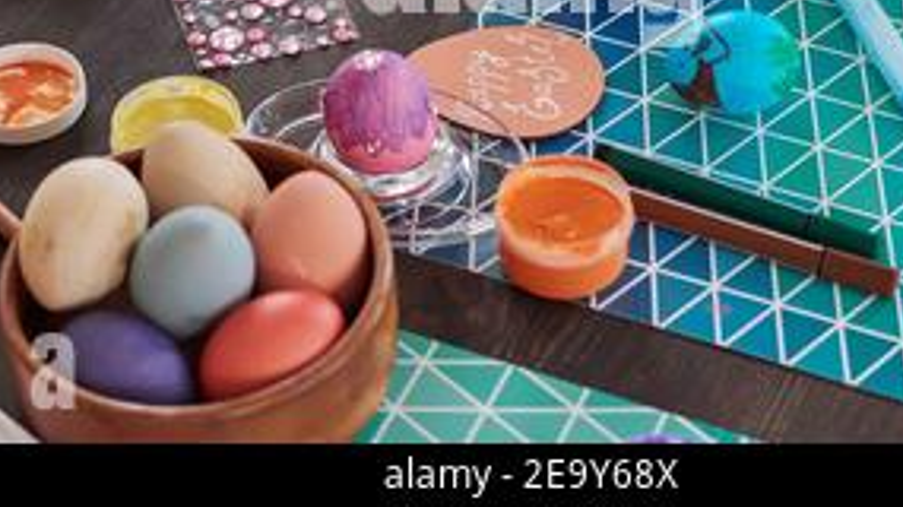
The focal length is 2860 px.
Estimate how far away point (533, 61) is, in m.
1.239
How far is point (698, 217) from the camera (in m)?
1.165
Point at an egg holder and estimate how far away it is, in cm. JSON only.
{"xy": [416, 188], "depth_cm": 118.5}
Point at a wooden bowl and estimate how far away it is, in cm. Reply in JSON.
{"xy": [245, 416], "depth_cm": 102.3}
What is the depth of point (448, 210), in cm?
117.8
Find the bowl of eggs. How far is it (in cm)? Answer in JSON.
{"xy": [201, 296], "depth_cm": 104.5}
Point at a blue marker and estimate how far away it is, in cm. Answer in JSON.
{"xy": [869, 20], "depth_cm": 125.6}
